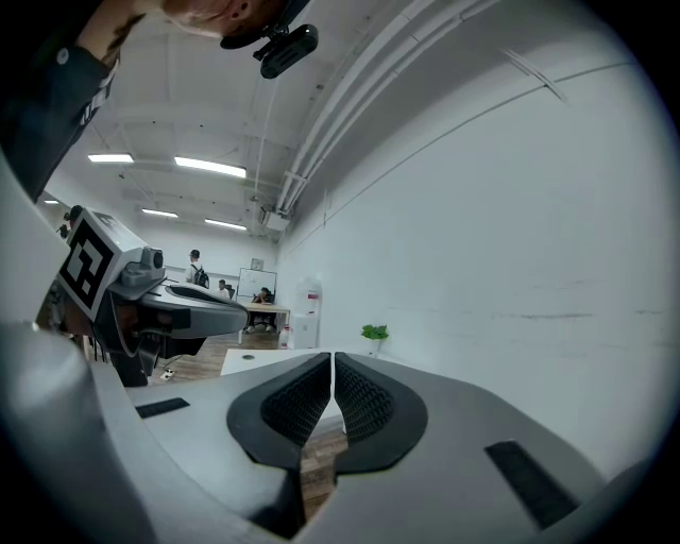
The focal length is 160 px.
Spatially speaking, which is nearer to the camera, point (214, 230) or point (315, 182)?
point (315, 182)

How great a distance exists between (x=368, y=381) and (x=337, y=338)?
1.508m

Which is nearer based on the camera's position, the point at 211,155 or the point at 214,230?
the point at 211,155

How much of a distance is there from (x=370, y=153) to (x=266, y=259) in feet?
14.923

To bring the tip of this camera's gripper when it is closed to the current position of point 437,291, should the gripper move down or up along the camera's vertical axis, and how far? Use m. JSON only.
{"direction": "down", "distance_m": 0.049}

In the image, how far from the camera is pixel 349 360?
0.094m

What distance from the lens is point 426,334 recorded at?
2.450 feet

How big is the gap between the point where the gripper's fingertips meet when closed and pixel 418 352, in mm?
870

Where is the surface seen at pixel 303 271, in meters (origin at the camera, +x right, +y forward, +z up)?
(-0.606, 2.598, 0.002)

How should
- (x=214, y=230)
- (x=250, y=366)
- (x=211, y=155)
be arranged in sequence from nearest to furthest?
1. (x=250, y=366)
2. (x=211, y=155)
3. (x=214, y=230)

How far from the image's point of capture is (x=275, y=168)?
262.3 cm

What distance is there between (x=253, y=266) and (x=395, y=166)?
15.992ft

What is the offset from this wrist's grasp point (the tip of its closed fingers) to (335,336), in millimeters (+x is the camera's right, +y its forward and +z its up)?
(-43, 1396, -578)

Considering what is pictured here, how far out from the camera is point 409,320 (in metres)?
0.852

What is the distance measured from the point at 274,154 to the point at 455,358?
341.7 cm

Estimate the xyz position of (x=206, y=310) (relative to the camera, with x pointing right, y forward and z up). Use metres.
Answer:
(-0.115, 0.113, -0.034)

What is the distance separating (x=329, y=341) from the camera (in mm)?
1572

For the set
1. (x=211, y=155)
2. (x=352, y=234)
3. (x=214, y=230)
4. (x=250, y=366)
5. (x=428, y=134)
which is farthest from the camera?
(x=214, y=230)

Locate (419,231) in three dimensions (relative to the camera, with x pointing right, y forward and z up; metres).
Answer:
(0.465, 0.879, 0.239)

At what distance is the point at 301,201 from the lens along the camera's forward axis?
3.384 metres

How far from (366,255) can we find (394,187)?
1.880 ft

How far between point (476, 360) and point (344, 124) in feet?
6.645

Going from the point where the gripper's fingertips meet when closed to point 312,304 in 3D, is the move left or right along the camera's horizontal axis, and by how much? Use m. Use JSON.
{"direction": "left", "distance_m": 0.322}

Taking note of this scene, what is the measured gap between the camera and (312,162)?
171.5cm

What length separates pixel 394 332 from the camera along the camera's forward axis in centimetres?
92.7

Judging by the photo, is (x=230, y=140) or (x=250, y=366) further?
(x=230, y=140)

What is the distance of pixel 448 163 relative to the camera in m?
0.715
